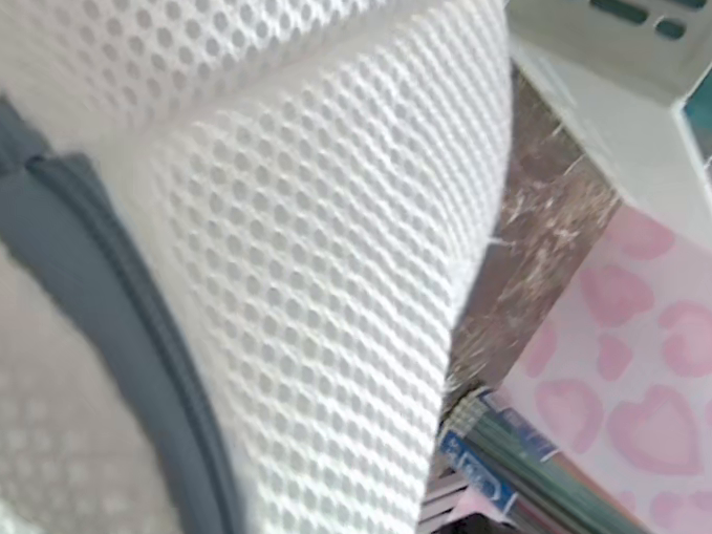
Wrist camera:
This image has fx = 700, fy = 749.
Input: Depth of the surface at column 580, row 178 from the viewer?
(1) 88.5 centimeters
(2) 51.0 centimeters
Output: (2)
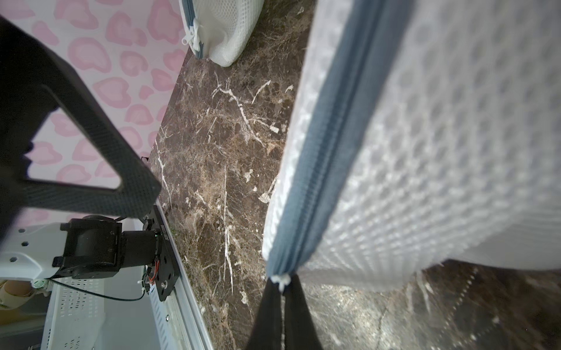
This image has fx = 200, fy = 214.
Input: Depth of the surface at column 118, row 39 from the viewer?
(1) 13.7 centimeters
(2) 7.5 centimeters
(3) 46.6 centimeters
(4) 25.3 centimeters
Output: (3)
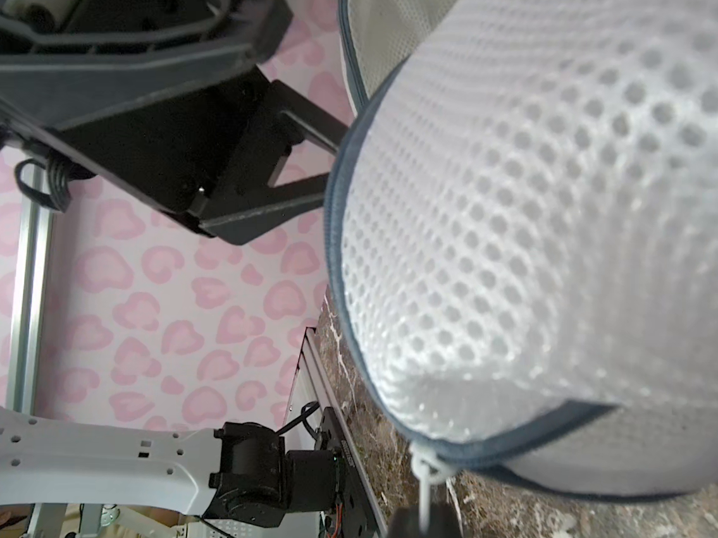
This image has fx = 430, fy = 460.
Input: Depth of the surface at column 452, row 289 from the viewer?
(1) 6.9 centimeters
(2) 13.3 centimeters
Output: (1)
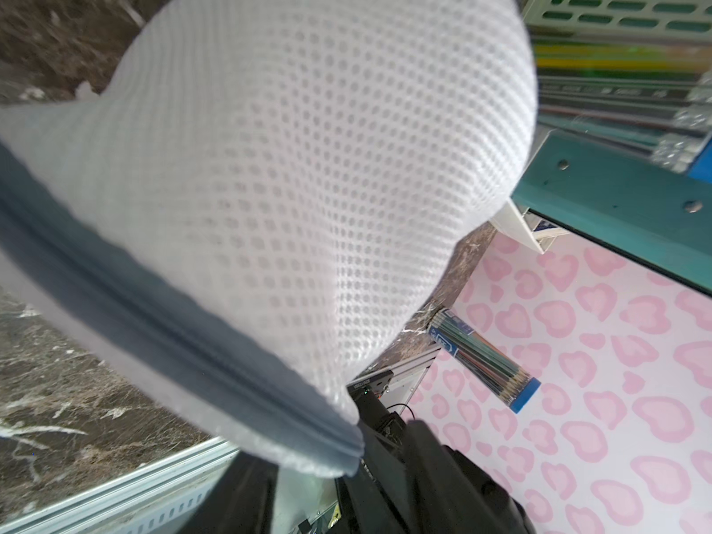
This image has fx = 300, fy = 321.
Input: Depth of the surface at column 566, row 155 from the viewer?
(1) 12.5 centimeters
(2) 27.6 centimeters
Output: (2)
